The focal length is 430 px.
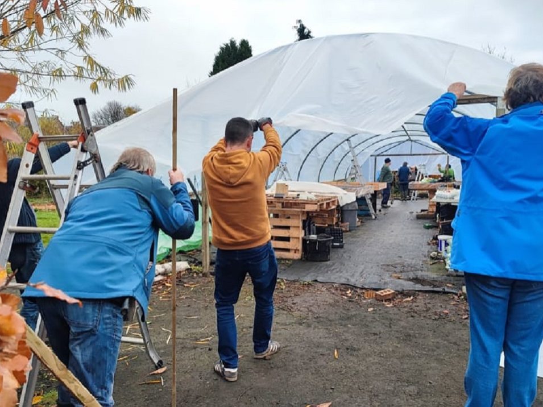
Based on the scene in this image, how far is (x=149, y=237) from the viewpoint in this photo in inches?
100

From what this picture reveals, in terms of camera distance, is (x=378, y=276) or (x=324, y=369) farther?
(x=378, y=276)

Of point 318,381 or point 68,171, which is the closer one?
point 318,381

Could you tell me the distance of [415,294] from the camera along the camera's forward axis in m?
6.02

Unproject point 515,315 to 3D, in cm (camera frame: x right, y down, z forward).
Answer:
(140, 64, 246)

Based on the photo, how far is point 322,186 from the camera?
10893 mm

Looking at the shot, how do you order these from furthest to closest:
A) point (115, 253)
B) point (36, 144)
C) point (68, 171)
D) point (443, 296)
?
point (443, 296) → point (68, 171) → point (36, 144) → point (115, 253)

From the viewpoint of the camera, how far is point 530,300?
95.2 inches

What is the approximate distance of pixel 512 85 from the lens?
2514 mm

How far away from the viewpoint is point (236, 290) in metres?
3.67

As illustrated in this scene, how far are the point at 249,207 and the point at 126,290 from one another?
1.41 m

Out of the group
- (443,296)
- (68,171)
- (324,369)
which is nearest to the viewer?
(324,369)

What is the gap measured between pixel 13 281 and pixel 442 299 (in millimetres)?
5079

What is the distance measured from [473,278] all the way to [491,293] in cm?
12

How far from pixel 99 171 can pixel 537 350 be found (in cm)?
316

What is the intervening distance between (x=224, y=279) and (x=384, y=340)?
198 cm

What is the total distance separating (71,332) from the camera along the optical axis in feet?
7.43

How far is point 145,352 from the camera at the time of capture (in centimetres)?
407

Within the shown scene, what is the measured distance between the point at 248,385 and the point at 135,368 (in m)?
1.11

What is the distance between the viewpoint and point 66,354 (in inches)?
97.4

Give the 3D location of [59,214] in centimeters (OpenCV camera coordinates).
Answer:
(-172, 9, 347)

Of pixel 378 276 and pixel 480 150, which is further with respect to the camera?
pixel 378 276

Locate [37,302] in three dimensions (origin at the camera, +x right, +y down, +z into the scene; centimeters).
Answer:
(-126, 53, 230)
